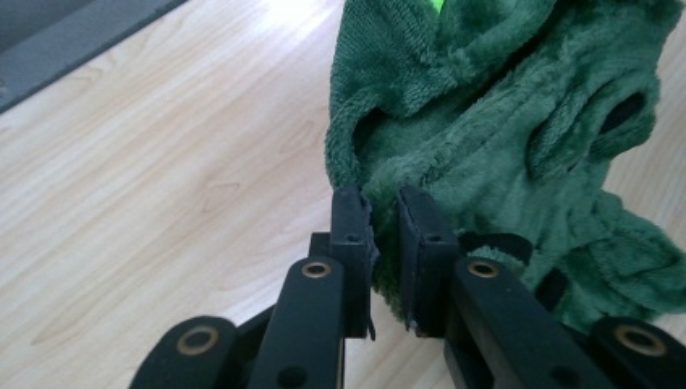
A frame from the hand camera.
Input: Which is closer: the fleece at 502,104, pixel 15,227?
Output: the fleece at 502,104
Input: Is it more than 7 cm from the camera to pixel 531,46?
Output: yep
